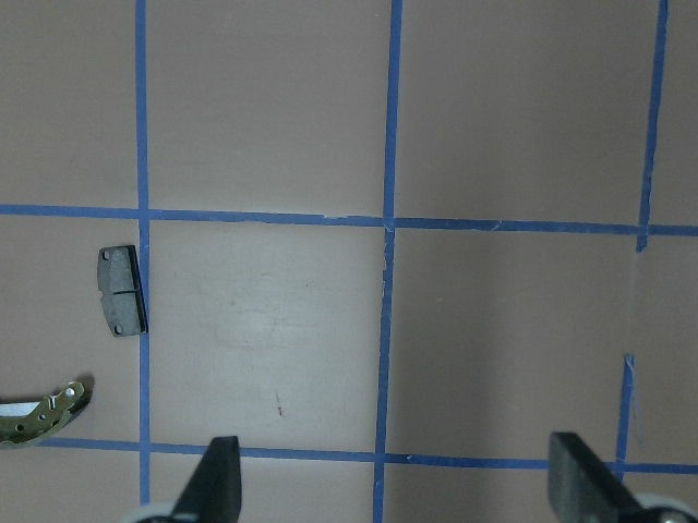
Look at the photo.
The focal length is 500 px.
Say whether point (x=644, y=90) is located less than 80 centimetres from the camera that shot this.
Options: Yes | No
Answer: Yes
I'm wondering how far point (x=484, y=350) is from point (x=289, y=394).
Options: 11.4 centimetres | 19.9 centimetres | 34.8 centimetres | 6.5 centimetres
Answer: 19.9 centimetres
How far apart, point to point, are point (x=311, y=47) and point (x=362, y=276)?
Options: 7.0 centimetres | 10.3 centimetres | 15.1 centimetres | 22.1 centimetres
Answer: 22.1 centimetres
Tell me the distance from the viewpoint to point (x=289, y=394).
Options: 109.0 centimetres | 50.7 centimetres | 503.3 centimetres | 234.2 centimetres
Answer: 50.7 centimetres
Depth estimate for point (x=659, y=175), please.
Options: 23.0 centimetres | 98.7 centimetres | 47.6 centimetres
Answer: 47.6 centimetres
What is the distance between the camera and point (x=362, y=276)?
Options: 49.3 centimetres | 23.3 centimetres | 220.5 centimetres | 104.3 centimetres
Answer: 49.3 centimetres
